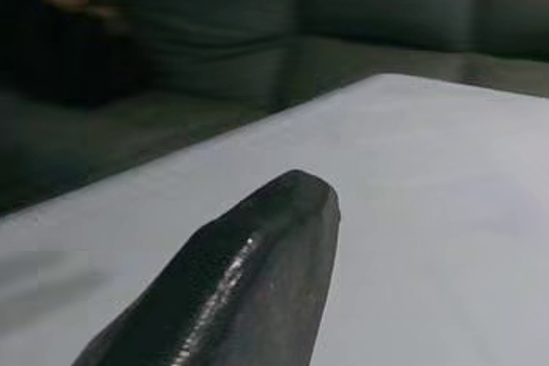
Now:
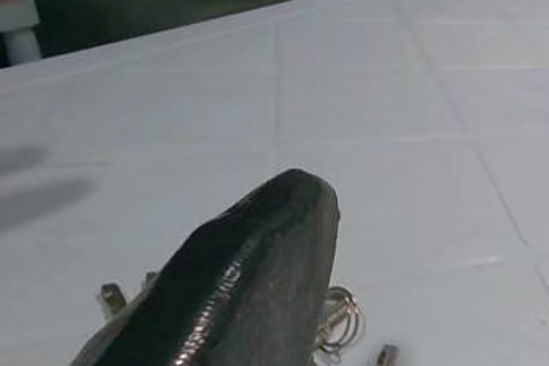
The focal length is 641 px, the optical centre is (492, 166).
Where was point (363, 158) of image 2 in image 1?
hidden
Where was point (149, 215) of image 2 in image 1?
out of view
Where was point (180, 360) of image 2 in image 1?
on the gripper
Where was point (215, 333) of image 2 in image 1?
on the gripper
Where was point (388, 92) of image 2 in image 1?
hidden
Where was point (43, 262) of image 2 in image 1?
out of view
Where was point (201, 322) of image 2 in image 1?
on the gripper
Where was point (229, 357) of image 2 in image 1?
on the gripper
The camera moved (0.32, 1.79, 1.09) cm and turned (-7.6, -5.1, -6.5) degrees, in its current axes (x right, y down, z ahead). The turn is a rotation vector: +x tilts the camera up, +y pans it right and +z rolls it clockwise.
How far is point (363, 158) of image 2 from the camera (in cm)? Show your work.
In image 1: hidden, so can't triangulate
Depth ≈ 34.2 cm
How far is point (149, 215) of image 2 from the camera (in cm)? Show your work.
In image 1: out of view, so can't triangulate
Depth ≈ 26.7 cm
